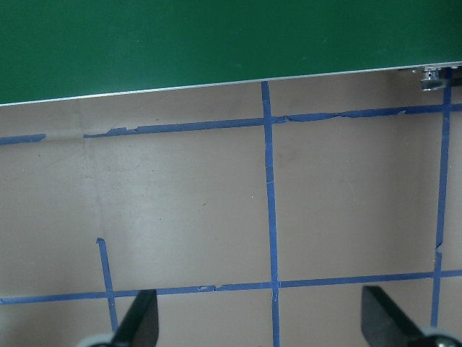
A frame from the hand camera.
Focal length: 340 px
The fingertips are 307 millimetres off the work surface.
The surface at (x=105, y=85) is 71 millimetres above the work surface.
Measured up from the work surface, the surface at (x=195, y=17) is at 71 millimetres.
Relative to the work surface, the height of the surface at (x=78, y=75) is 70 millimetres.
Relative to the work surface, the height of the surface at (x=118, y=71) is 71 millimetres.
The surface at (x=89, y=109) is 0 millimetres above the work surface.
